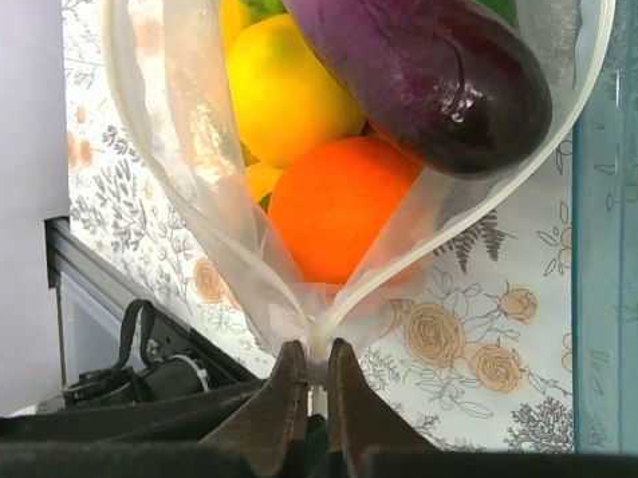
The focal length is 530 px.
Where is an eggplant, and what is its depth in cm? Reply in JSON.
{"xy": [440, 74], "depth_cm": 13.8}
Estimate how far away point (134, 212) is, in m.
0.50
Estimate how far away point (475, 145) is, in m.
0.14
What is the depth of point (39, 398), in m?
0.74
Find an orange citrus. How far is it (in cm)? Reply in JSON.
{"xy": [339, 194], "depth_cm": 21.2}
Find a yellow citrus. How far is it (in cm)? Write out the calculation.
Position in the image: (291, 109)
Edge pixels: (237, 40), (316, 146)
Size in the image = √((316 - 237)² + (146 - 40)²) = 132 px
Actual size ≈ 5.5 cm
Distance from the camera = focal length × actual size / size in the image = 530 × 5.5 / 132 = 22.1 cm
